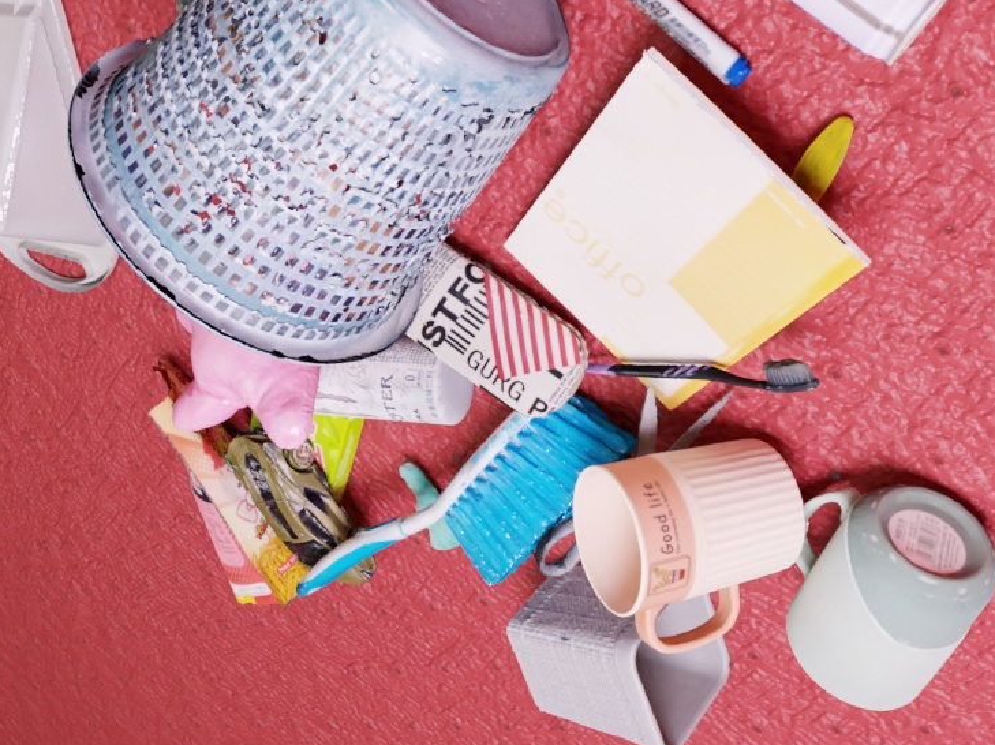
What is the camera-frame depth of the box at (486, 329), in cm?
77.4
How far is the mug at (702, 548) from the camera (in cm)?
71.2
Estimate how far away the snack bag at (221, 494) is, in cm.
102.3
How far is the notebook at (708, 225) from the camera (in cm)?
67.1
